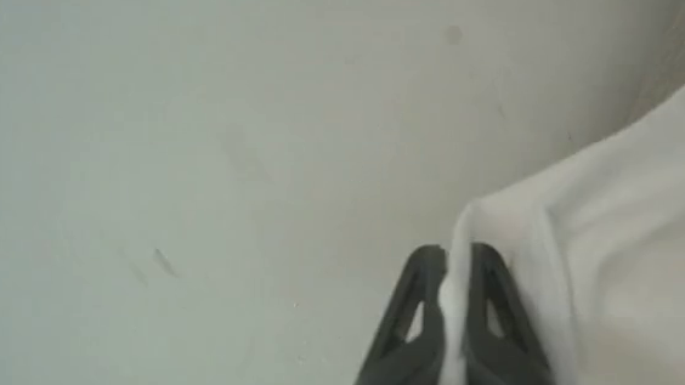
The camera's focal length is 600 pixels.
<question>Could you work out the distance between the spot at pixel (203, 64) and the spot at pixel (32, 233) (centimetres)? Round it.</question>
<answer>approximately 8 centimetres</answer>
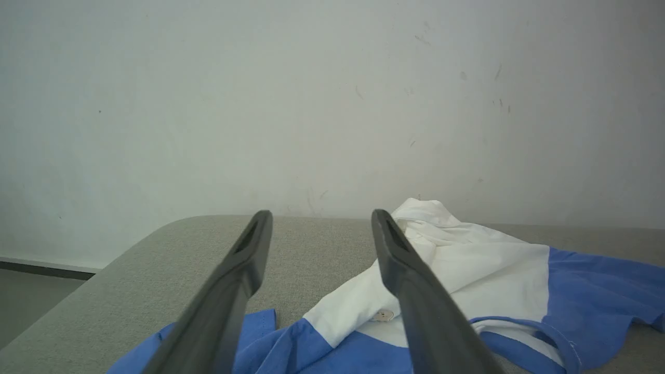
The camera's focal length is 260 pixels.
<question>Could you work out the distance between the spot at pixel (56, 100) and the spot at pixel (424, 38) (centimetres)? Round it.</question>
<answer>approximately 90 centimetres</answer>
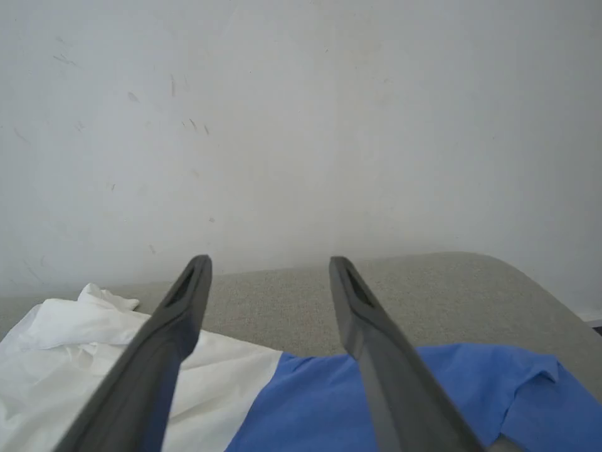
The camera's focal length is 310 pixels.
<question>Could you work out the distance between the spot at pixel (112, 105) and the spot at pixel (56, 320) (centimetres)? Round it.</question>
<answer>approximately 31 centimetres</answer>
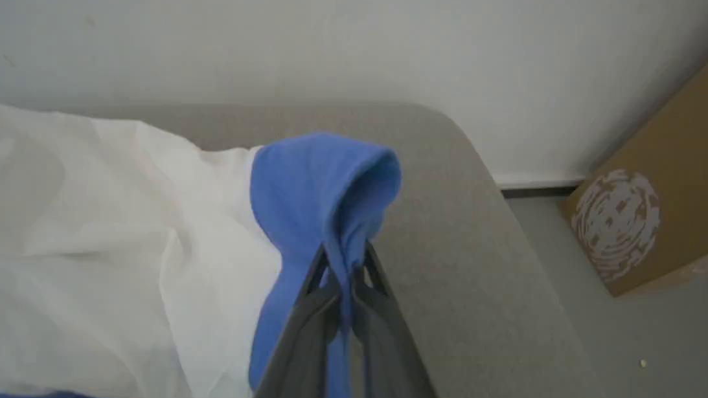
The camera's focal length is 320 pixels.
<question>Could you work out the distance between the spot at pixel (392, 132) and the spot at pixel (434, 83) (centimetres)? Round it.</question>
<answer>approximately 19 centimetres</answer>
